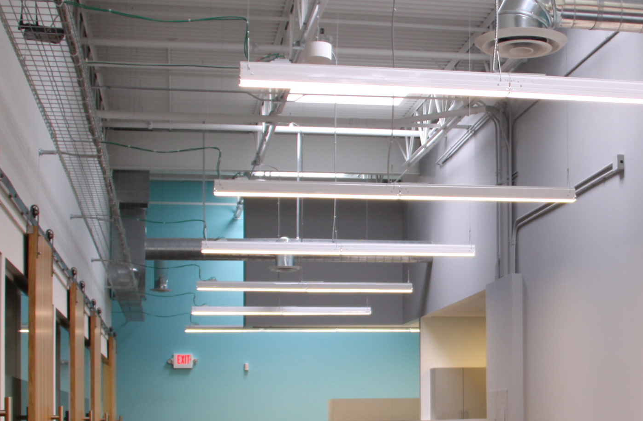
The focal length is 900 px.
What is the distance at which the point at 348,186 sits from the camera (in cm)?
708

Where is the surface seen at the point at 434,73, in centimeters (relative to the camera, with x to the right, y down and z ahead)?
(55, -67, 443)

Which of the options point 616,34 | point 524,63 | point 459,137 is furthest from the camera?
point 459,137

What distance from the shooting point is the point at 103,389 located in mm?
12890

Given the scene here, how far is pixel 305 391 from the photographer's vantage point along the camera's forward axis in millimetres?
15180

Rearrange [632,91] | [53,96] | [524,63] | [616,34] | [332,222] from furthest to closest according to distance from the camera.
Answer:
[332,222], [524,63], [616,34], [53,96], [632,91]

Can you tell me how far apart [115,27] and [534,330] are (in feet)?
17.2

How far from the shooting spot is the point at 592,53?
7.84 m

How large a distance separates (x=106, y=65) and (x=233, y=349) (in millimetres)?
7505

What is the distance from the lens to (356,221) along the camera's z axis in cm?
1443

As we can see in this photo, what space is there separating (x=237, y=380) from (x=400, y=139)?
4.92 metres

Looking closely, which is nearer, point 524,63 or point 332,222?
point 524,63

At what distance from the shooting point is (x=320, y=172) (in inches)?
519

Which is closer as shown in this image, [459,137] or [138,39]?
[138,39]

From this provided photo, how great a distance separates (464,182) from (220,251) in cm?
367

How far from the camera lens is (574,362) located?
815cm

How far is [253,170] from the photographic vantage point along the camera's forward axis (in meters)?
11.0

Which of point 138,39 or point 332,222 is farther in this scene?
point 332,222

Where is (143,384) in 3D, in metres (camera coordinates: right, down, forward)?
(-2.91, 2.85, 14.73)

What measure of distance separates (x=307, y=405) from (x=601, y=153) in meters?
8.72

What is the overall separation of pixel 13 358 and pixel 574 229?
5196mm

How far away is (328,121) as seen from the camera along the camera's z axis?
11.0 meters

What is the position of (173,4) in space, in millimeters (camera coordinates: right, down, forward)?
(-1392, -1939, 8665)
